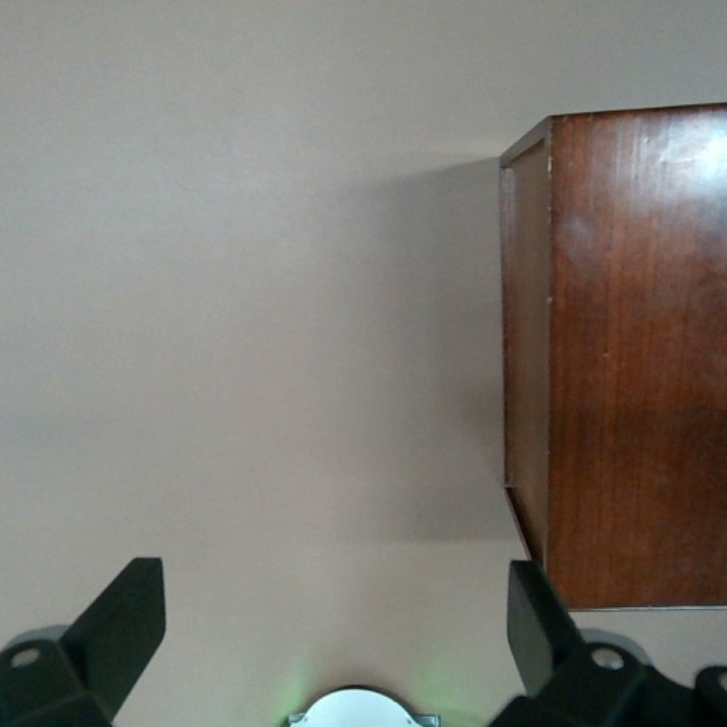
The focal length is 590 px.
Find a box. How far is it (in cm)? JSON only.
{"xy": [686, 349], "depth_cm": 38.0}
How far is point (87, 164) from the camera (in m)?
0.587
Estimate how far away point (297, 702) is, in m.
0.716
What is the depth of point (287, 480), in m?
0.650
